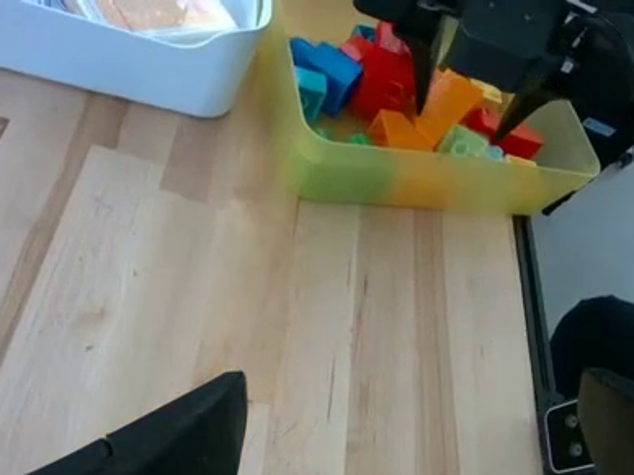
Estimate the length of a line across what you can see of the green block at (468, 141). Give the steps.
Real size ≈ 3.5 cm
Endpoints: (444, 140), (488, 142)
Size in the image = sqrt((488 - 444)^2 + (142 - 140)^2) = 44 px
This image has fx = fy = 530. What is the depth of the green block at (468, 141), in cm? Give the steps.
Depth = focal length * real size / size in the image = 530 * 3.5 / 44 = 42.2 cm
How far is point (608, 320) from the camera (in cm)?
79.1
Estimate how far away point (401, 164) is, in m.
0.348
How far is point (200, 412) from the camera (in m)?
0.085
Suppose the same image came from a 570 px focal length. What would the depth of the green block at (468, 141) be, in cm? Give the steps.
Depth = focal length * real size / size in the image = 570 * 3.5 / 44 = 45.3 cm
